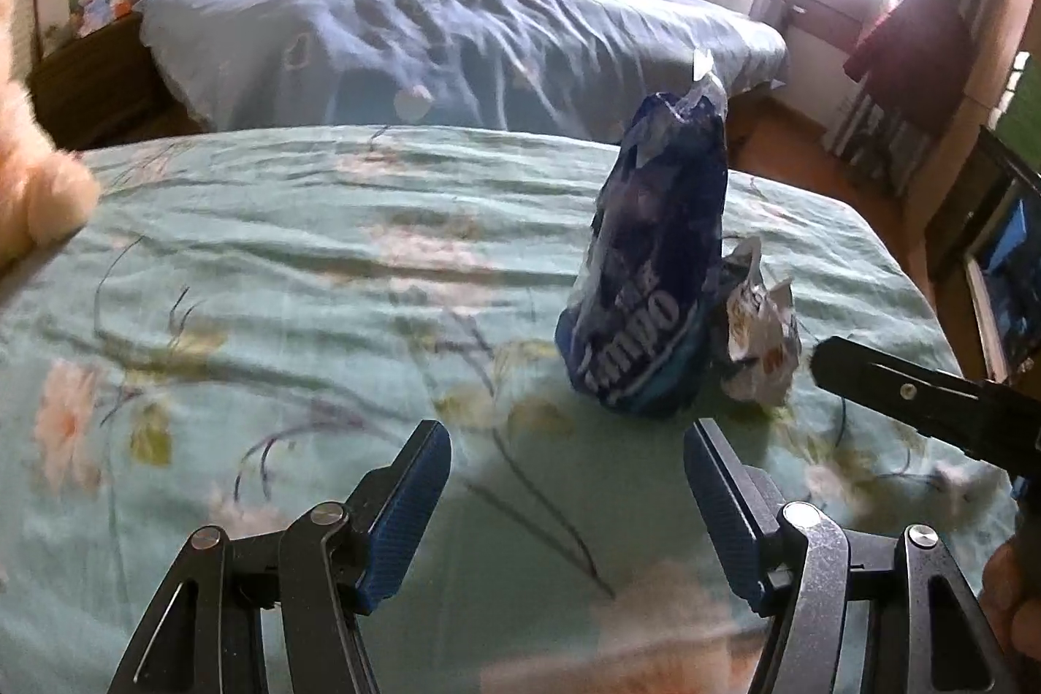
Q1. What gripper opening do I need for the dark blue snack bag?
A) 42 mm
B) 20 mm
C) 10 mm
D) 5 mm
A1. A

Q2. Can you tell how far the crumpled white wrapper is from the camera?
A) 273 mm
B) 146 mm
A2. B

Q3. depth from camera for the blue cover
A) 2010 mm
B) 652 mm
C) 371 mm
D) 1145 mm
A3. C

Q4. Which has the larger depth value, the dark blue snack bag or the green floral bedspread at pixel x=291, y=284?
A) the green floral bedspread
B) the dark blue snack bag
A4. A

